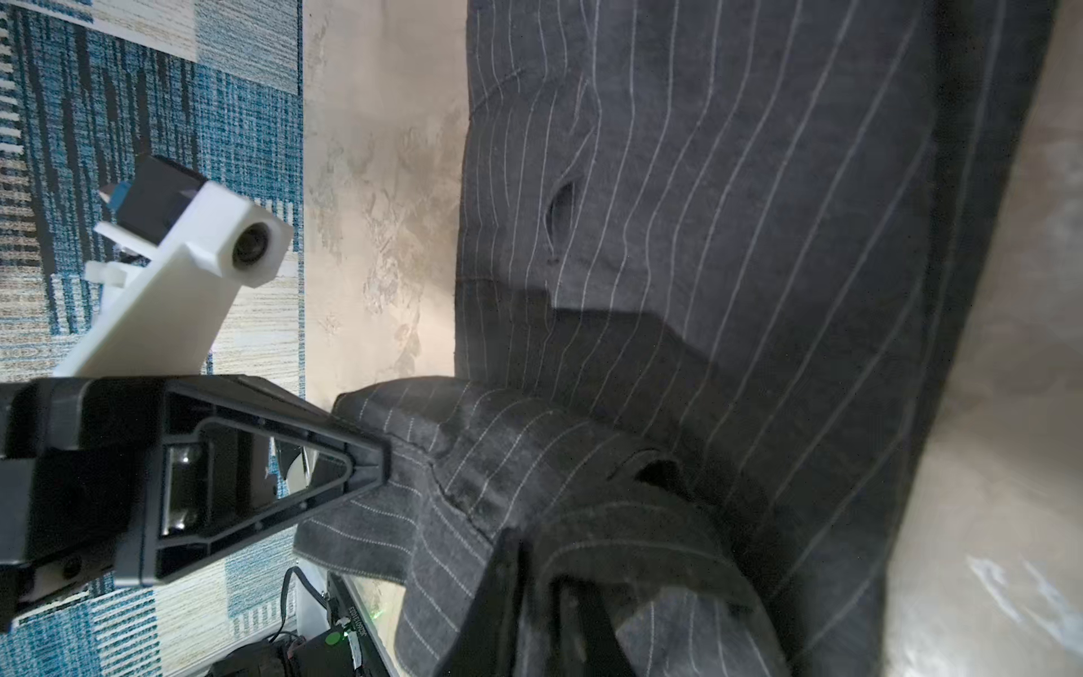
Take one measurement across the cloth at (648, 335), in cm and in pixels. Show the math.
True size ≈ 21.0 cm
Edges: (456, 334), (957, 337)
Apparent size = sqrt((957 - 456)^2 + (337 - 334)^2) = 501 px
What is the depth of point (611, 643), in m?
0.060
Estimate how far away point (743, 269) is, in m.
0.113
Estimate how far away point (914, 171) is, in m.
0.083
